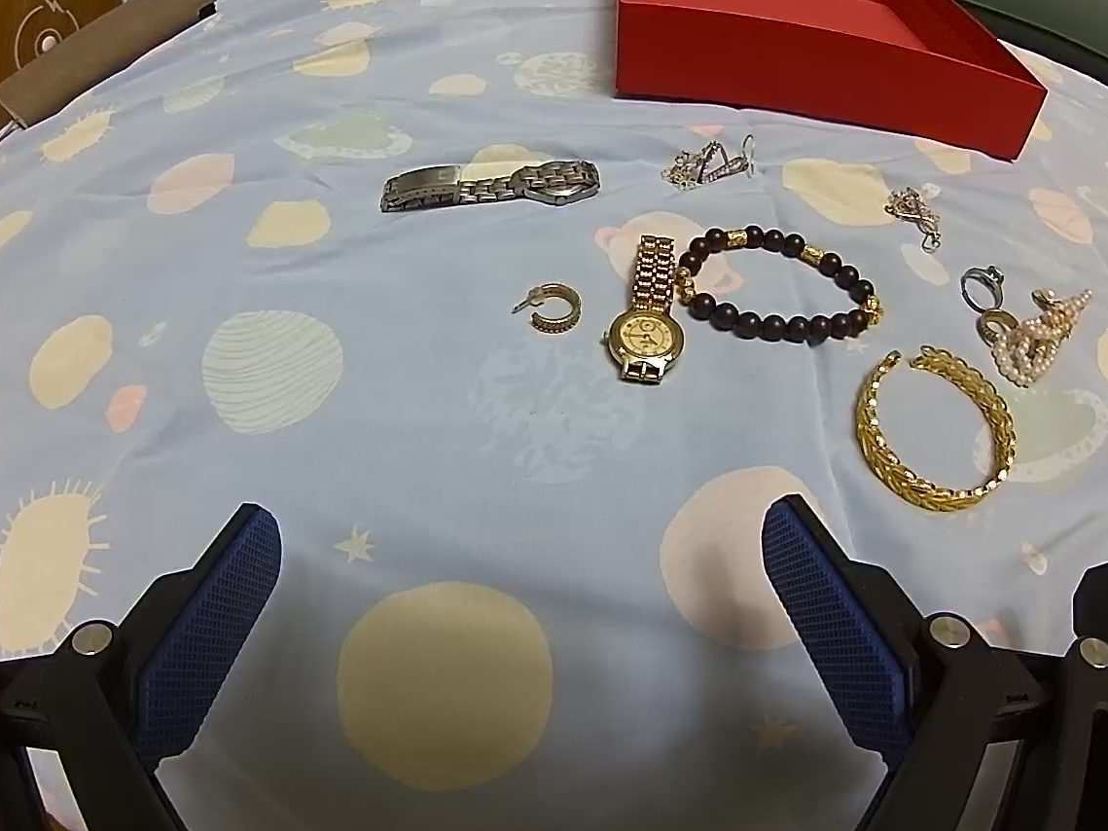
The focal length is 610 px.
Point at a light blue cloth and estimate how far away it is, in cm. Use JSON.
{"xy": [524, 700], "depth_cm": 12.1}
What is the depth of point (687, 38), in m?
0.25
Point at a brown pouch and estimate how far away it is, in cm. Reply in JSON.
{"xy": [135, 27], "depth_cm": 40.4}
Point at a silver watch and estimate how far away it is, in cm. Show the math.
Position in the image: (552, 181)
Endpoints: (384, 190), (598, 181)
Size in the image = √((598 - 384)² + (190 - 181)²) = 214 px
Physical size ≈ 8.6 cm
Depth = focal length × physical size / size in the image = 610 × 8.6 / 214 = 24.5 cm
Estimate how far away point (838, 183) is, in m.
0.23
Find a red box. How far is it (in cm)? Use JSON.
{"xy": [693, 27], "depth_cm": 24.6}
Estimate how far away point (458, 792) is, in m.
0.11
